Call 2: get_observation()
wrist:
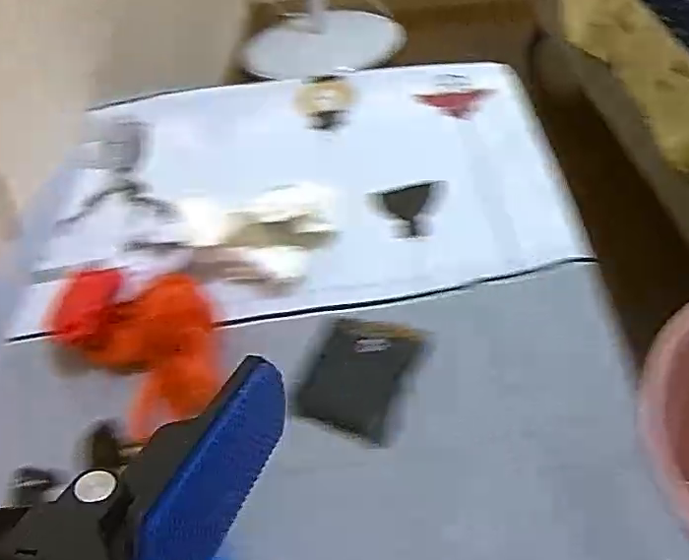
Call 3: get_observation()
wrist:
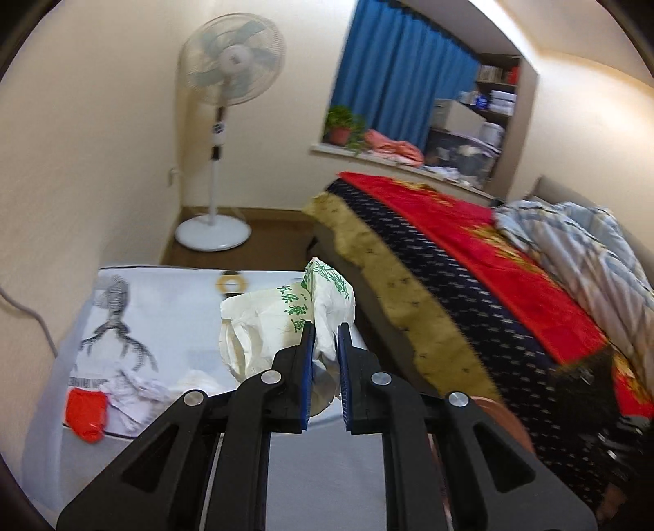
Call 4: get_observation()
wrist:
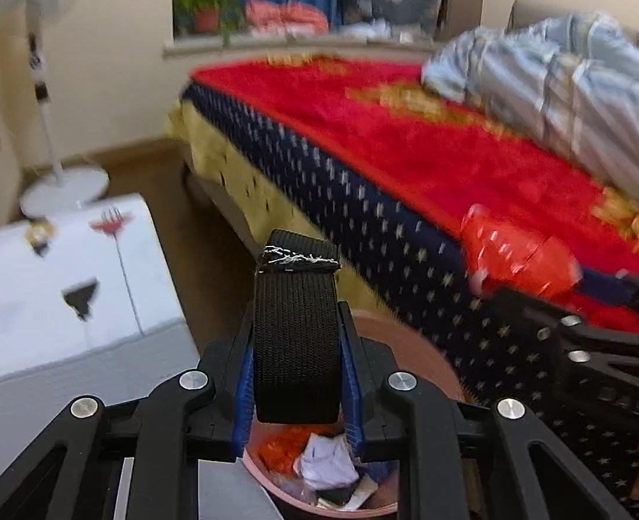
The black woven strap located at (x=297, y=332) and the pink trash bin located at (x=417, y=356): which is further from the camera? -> the pink trash bin
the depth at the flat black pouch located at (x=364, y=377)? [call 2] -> 38.7 centimeters
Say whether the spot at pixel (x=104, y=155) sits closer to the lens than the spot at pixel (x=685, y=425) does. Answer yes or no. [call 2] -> no
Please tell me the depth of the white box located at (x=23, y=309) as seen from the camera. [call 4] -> 36.4 centimeters
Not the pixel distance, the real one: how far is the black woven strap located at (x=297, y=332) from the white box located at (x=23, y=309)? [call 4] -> 47.0 centimeters
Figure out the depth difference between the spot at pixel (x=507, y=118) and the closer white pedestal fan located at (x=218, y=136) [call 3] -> 78.9 centimeters
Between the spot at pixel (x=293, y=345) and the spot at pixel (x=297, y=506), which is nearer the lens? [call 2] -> the spot at pixel (x=297, y=506)
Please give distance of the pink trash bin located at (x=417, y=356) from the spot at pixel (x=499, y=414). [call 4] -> 36.3 centimeters
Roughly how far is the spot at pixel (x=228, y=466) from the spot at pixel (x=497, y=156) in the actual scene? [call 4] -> 56.3 centimeters
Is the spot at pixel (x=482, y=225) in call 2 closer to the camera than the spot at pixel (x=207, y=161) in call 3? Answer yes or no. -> yes
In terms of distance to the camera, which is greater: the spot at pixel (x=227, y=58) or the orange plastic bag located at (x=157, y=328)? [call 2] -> the spot at pixel (x=227, y=58)
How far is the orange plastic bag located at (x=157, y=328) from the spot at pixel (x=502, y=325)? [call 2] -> 23.0 centimeters
